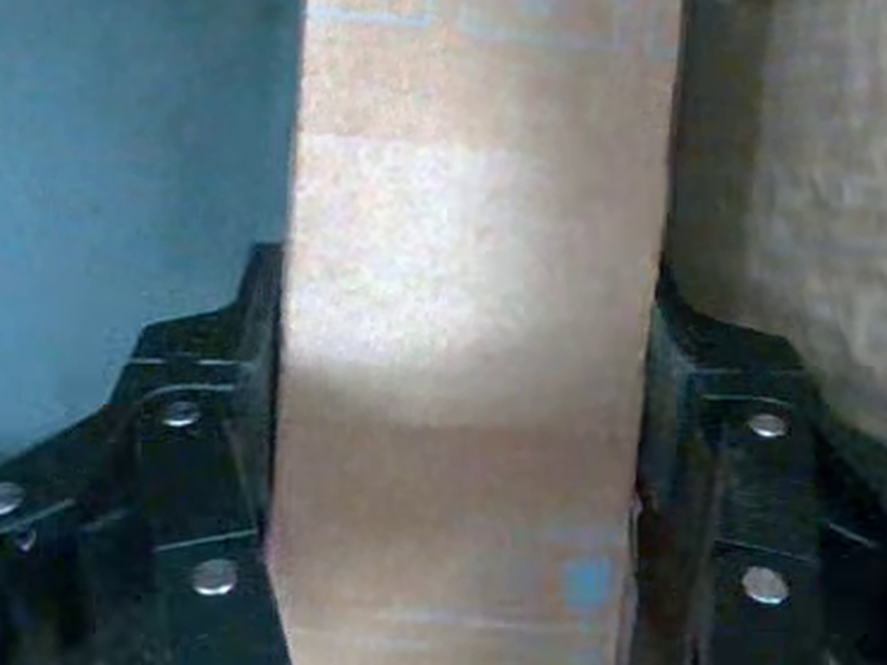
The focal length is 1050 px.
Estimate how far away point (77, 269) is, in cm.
28.3
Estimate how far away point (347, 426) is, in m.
0.139
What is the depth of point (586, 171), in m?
0.140
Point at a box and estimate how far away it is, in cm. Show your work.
Pixel: (481, 278)
Edges: (291, 197), (663, 226)
Size in pixels = √((663 − 291)² + (226 − 197)²) = 373 px
Actual size ≈ 5.0 cm
Distance = focal length × actual size ÷ size in pixels = 1050 × 5.0 ÷ 373 = 14.1 cm
